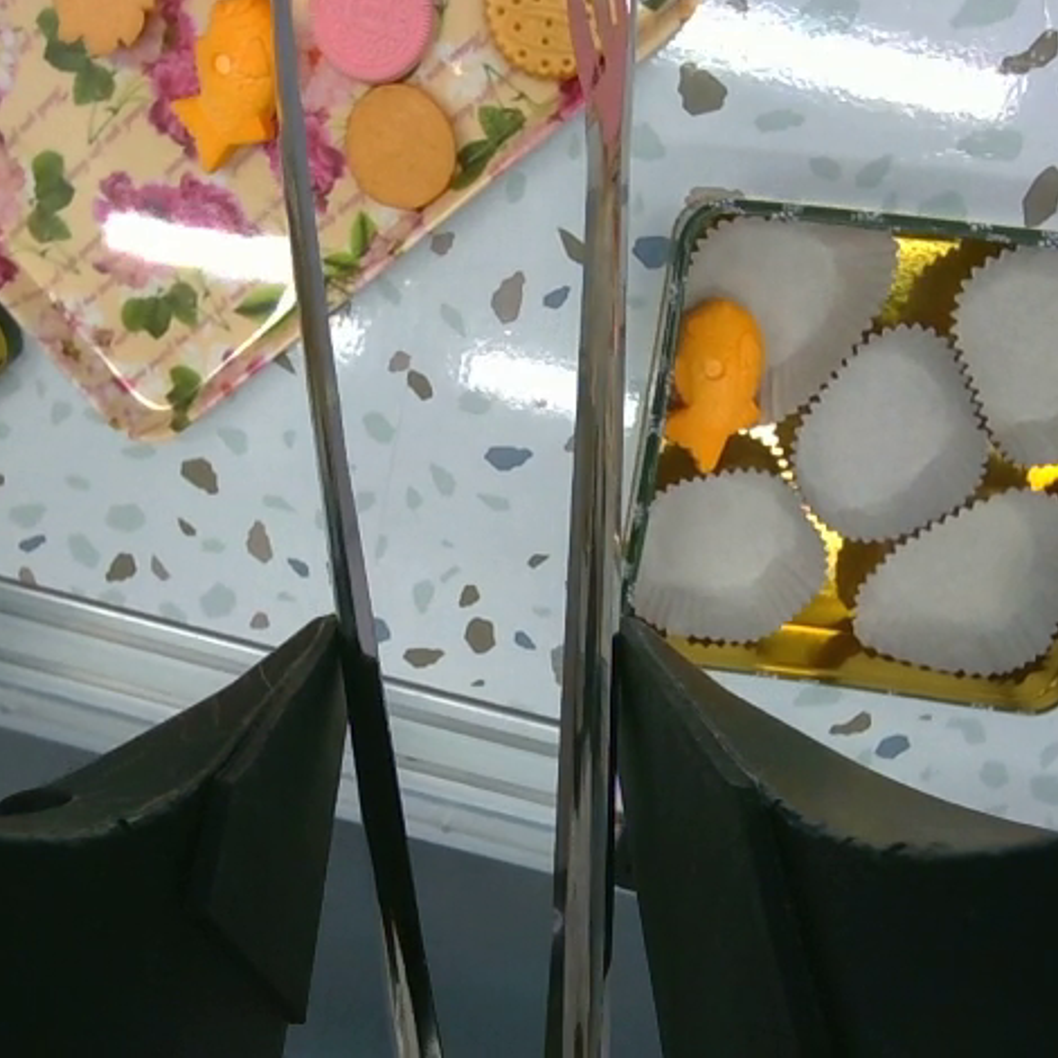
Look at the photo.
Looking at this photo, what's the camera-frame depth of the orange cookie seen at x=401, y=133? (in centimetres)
32.2
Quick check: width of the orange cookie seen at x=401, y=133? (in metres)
0.040
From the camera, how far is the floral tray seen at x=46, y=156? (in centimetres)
34.9
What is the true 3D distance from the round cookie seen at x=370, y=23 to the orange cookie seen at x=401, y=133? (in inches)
1.5
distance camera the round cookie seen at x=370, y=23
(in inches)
12.1
